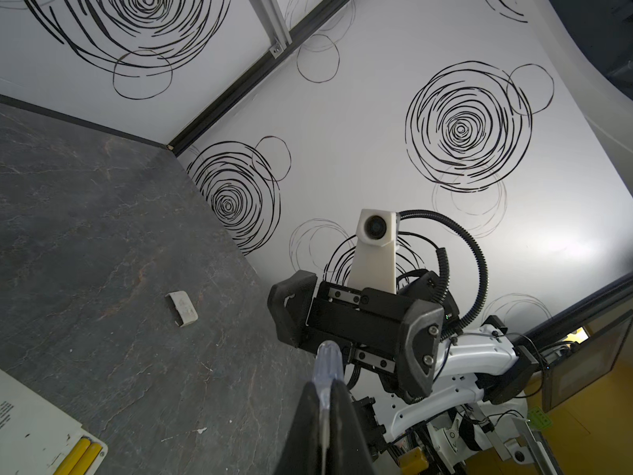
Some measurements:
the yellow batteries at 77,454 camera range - 24 cm
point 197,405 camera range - 38 cm
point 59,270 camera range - 33 cm
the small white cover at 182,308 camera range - 44 cm
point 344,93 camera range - 74 cm
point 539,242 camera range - 71 cm
